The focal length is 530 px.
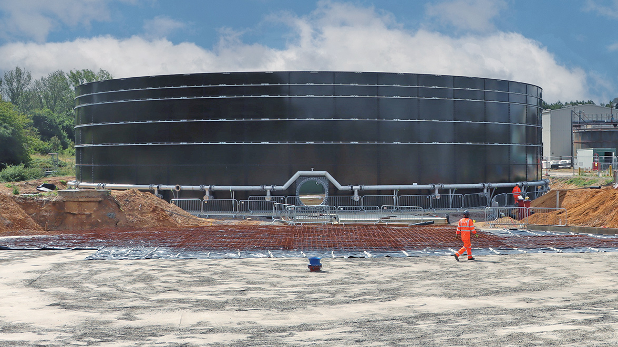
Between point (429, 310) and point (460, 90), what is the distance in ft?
82.1

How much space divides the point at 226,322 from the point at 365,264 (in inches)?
251

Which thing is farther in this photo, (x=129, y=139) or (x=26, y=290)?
(x=129, y=139)

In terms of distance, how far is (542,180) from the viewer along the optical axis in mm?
38385

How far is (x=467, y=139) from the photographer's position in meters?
33.0

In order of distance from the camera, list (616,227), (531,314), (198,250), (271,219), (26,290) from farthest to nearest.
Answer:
(271,219) → (616,227) → (198,250) → (26,290) → (531,314)

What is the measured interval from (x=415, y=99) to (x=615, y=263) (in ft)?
60.9

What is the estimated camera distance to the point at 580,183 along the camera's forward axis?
4760 centimetres

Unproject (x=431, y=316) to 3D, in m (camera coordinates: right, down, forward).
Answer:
(2.23, 2.62, 9.63)

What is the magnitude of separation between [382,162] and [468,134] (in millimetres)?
6218

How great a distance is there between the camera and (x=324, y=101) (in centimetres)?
3066

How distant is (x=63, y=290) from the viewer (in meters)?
11.9

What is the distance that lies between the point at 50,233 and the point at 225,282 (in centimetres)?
1333

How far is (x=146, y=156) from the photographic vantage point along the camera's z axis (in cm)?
3252

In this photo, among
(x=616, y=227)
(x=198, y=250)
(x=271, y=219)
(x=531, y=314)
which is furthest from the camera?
(x=271, y=219)

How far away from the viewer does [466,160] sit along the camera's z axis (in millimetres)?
32823

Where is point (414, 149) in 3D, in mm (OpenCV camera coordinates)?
(6356, -1420, 31574)

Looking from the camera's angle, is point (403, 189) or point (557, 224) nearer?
point (557, 224)

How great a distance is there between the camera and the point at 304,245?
17.8 m

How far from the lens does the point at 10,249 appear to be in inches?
677

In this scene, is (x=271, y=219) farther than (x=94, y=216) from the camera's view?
Yes

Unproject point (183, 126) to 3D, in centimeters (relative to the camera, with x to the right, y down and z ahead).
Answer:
(-749, -283, 3151)

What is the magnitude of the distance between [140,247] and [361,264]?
7.51 meters
